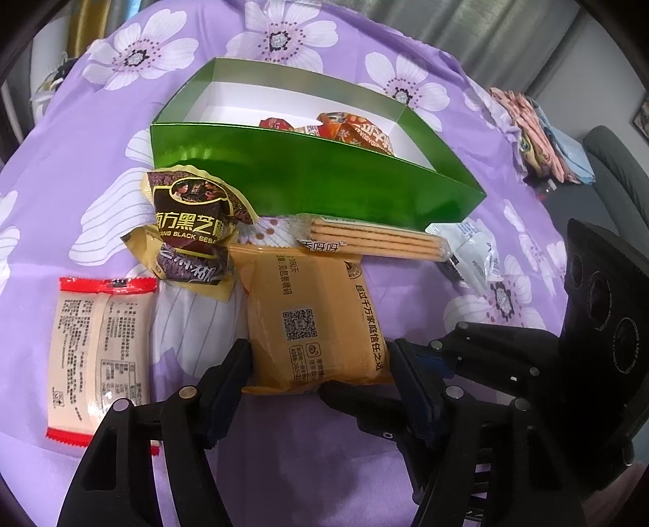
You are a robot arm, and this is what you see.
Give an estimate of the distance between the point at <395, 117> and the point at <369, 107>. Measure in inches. 1.7
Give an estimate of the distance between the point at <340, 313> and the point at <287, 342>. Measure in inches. 1.2
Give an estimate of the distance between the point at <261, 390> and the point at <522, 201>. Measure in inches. 33.2
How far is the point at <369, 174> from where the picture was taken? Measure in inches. 6.0
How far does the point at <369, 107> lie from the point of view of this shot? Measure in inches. 11.0
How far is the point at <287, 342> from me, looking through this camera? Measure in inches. 4.0
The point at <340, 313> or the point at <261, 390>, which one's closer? point at <261, 390>
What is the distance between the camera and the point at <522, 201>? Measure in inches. 22.1
